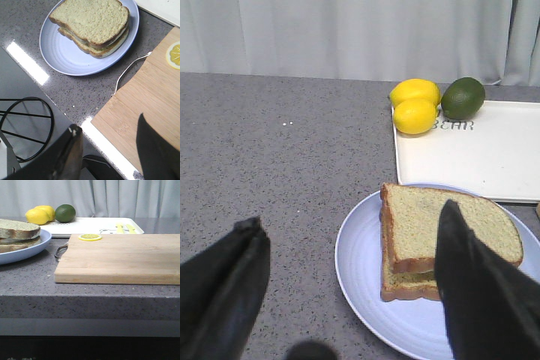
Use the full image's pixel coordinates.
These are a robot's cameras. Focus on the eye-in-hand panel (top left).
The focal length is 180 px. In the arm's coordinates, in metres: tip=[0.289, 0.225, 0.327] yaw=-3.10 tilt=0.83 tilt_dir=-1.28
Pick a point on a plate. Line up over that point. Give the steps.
Plate: at (61, 52)
Where the gripper would land: (142, 157)
Gap right in the image ≈ -0.161 m
Gap up in the image ≈ 0.230 m
Image right, in the arm's axes = (cos(yaw), sin(yaw)) = (cos(-3.10), sin(-3.10)) = (-0.999, -0.042)
Image up, in the arm's axes = (-sin(yaw), cos(yaw)) = (0.042, -0.999)
Move = gap right · image right + gap up · image up = -0.161 · (-0.999, -0.042) + 0.230 · (0.042, -0.999) = (0.170, -0.223) m
New position = tip + move = (0.289, 0.225) + (0.170, -0.223) = (0.459, 0.002) m
Length of the move = √(0.170² + (-0.223)²) = 0.280 m
Lined up before moving (within 0.02 m)? 0.280 ≥ 0.02, so no
